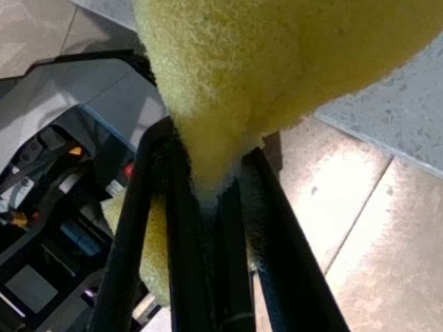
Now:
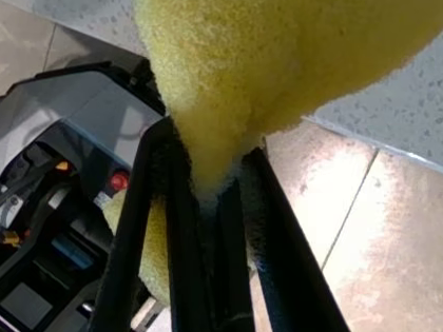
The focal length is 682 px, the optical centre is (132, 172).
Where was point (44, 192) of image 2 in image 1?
[56, 176]
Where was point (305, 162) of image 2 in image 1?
[318, 164]
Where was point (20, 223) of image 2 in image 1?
[29, 205]
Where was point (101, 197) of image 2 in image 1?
[114, 185]
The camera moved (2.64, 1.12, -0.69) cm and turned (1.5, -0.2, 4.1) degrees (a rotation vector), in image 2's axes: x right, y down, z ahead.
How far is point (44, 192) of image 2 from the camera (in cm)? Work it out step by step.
Same point in image 1: (56, 176)
Lens distortion: small
Without the rotation = (56, 176) rotated by (-1.5, 0.2, -4.1) degrees = (59, 199)
Parallax in x = 59 − 44 = 15 px
Pixels from centre = 59 − 132 = -73 px
Depth = (focal length × move right − pixels from centre × move ahead) / parallax = (682 × 2.64 − (-73) × (-0.69)) / 15 = (1800.48 − 50.37) / 15 = 1750.11 / 15 = 116.7 cm
